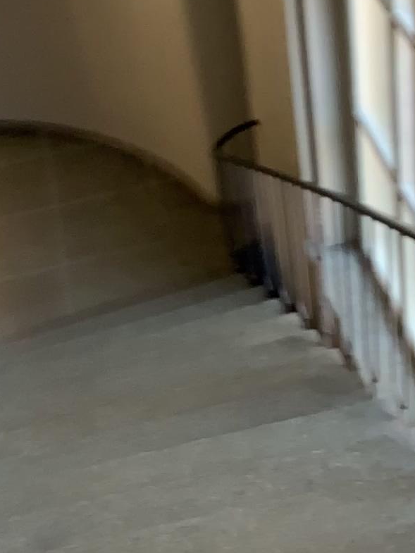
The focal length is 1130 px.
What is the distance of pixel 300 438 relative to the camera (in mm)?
4208

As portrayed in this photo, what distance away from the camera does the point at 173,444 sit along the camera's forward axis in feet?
14.3

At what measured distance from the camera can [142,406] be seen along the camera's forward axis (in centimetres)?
483

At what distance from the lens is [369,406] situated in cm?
438
